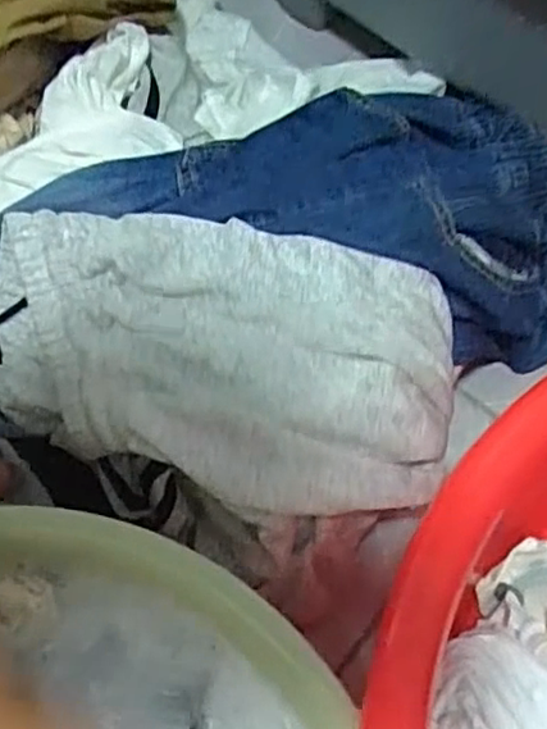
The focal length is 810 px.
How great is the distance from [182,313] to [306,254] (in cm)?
8.2

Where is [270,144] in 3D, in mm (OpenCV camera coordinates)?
(-2, -147, 541)

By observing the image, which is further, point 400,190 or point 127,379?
point 400,190

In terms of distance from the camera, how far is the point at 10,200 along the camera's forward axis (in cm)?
49.1

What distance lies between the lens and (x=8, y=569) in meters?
0.422

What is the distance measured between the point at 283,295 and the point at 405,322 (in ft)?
0.239

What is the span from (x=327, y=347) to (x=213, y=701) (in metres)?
0.193

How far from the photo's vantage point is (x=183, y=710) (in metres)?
0.405

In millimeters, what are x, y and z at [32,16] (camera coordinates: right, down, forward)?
(-149, -216, 490)

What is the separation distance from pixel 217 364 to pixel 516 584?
236 mm

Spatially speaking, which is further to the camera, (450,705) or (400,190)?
(400,190)

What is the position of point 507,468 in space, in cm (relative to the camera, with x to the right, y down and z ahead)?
(11.3, 5.0, 40.6)

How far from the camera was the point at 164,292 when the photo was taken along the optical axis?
469mm

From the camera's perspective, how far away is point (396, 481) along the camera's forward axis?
1.523ft

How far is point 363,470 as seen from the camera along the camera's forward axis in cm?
45.6

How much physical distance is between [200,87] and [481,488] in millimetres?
340

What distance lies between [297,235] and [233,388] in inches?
4.27

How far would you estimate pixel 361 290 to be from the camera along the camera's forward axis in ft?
1.569

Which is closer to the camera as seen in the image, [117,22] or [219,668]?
[219,668]

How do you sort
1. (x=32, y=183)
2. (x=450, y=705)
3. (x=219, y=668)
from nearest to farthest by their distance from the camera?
(x=219, y=668) → (x=450, y=705) → (x=32, y=183)

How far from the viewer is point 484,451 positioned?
0.404 metres

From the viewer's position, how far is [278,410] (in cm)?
43.8

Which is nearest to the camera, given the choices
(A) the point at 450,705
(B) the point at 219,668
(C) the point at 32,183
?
(B) the point at 219,668
